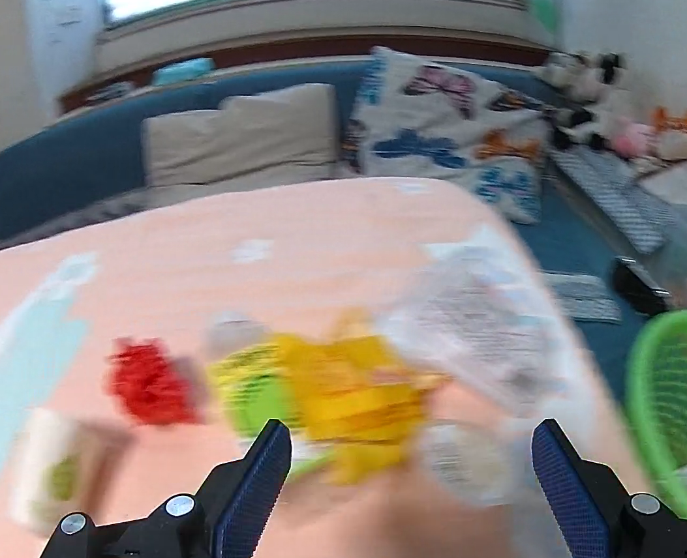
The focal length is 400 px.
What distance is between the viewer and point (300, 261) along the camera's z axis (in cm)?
40.7

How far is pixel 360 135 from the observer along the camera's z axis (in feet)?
3.575

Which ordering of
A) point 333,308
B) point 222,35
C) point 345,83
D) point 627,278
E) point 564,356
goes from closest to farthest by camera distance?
point 564,356
point 333,308
point 627,278
point 345,83
point 222,35

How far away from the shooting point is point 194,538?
0.065 metres

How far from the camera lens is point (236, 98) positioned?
105.7 cm

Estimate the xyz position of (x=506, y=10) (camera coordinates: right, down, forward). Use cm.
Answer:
(71.2, -134.0, 151.3)

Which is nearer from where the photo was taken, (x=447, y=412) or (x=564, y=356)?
(x=447, y=412)

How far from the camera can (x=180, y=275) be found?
15.90 inches

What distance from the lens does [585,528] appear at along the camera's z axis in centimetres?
6.2

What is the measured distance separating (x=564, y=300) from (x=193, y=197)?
984mm

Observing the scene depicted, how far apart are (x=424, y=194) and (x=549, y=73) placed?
38.89 inches

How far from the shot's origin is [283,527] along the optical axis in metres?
0.206

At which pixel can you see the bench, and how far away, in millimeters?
(83, 283), 413 millimeters

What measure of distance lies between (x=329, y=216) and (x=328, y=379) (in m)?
0.289

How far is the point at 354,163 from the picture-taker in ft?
3.606

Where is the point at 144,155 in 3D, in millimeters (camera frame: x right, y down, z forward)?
(-644, -401, 1129)

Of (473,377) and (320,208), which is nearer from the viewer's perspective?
(473,377)

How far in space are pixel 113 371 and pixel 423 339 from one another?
8.61 inches
